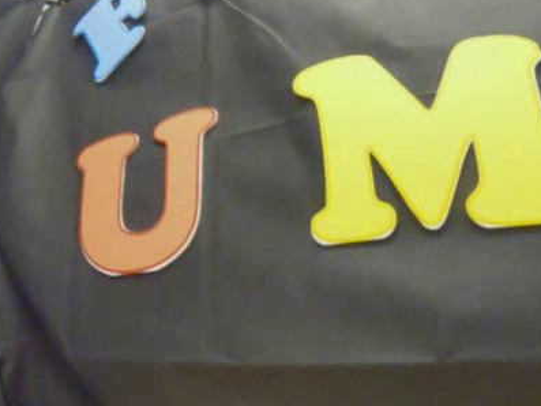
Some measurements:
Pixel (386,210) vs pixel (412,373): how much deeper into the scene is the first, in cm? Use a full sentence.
Relative to pixel (412,373), pixel (386,210) is further back by 8.8 centimeters.
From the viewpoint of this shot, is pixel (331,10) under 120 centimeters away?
yes
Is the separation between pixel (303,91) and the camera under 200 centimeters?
yes
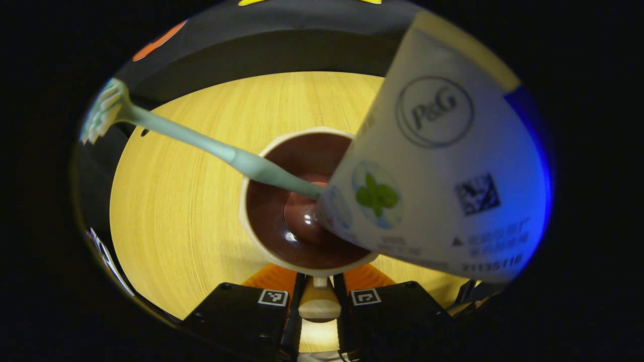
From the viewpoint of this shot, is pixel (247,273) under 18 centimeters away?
no
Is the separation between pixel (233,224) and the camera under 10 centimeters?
no
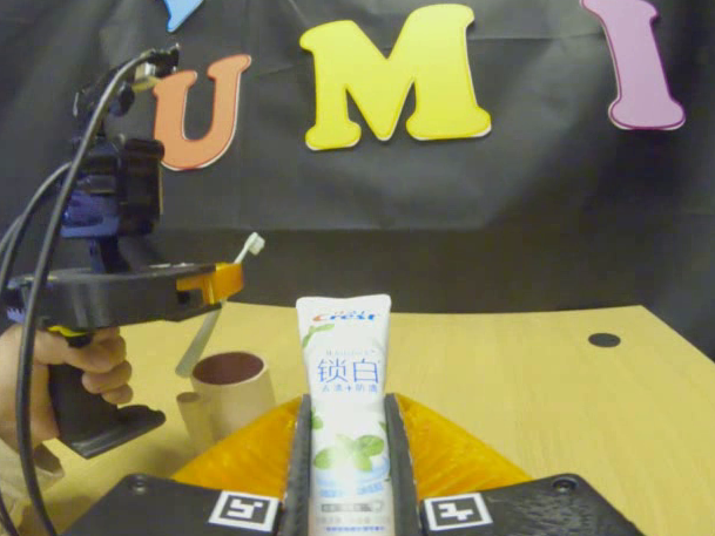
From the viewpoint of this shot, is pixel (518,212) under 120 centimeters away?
yes
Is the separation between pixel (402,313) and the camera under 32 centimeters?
no
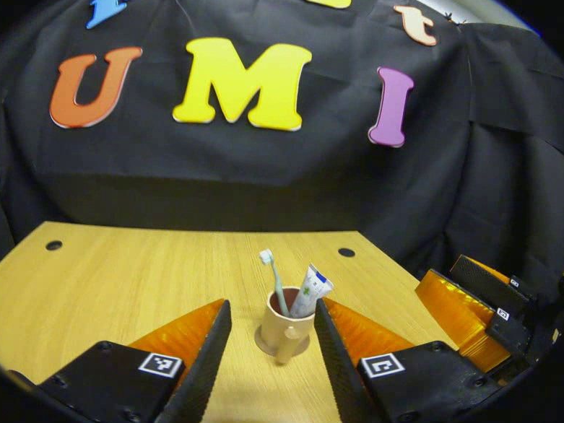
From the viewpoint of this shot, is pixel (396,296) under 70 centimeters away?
yes
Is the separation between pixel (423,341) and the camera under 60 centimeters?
yes
